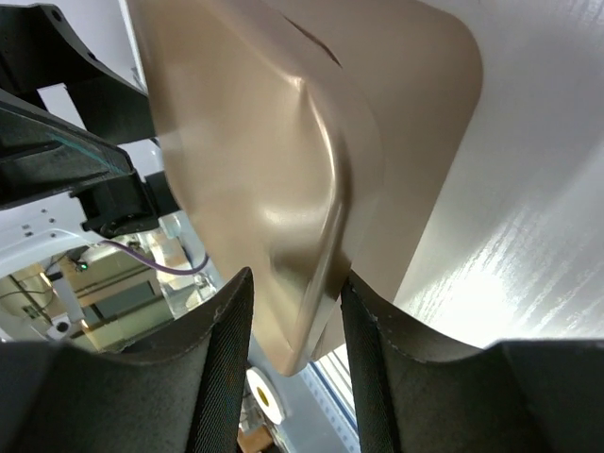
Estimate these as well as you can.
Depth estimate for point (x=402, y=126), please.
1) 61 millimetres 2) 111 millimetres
2) 111 millimetres
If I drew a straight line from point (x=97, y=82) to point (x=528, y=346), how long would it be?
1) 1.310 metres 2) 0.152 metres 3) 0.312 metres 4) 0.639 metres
3) 0.312 metres
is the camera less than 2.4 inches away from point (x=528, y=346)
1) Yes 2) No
1) Yes
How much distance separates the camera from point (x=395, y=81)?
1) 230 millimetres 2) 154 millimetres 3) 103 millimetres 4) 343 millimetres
3) 103 millimetres
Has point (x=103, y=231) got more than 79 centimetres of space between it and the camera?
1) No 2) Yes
1) No
